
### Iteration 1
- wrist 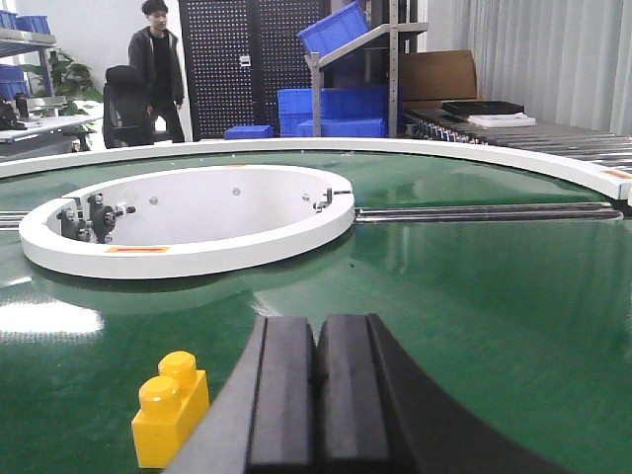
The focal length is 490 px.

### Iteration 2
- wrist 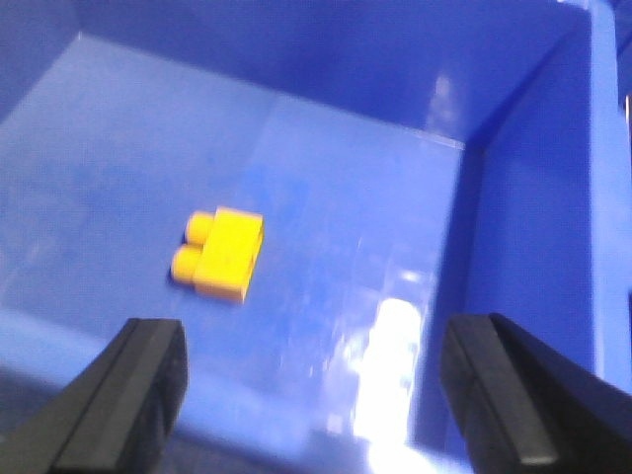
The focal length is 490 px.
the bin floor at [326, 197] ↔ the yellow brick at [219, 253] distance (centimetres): 11.5
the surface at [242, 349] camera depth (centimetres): 35.2
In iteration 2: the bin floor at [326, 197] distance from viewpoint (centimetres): 42.8
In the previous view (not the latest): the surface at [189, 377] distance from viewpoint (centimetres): 36.2
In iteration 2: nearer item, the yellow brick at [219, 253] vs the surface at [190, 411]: surface at [190, 411]
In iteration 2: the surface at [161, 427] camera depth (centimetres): 9.4
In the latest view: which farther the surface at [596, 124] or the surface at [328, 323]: surface at [328, 323]
